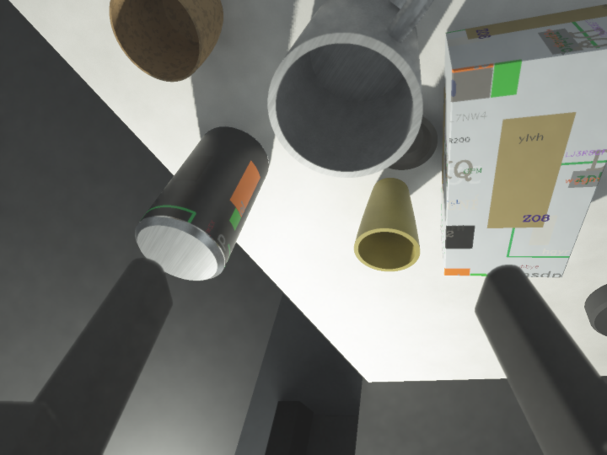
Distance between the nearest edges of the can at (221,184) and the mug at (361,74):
73 millimeters
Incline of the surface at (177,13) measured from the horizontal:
0 deg
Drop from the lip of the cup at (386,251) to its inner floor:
69 millimeters
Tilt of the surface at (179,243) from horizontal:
0 deg
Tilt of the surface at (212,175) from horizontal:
90 deg
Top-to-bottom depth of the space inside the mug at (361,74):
84 millimeters
